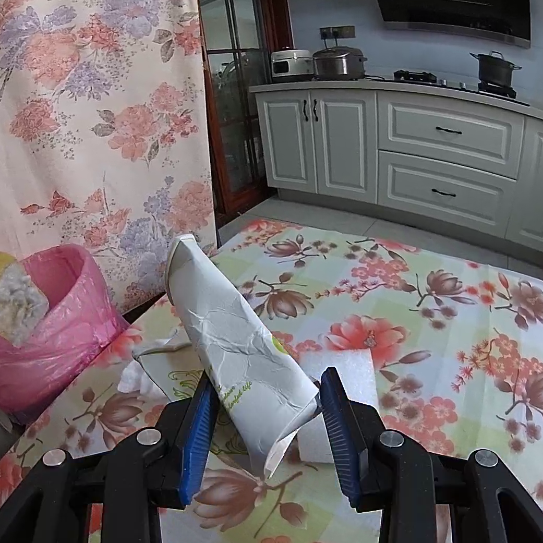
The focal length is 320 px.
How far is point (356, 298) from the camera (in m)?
0.351
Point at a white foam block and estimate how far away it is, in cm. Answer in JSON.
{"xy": [355, 367], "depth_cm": 20.7}
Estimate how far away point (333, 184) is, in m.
1.778
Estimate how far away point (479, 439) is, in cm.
19.9
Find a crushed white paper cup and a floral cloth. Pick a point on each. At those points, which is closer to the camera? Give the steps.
Crushed white paper cup: at (268, 395), depth: about 9.6 cm
Floral cloth: at (515, 364), depth: about 24.3 cm
Depths: 9.6 < 24.3
Answer: crushed white paper cup
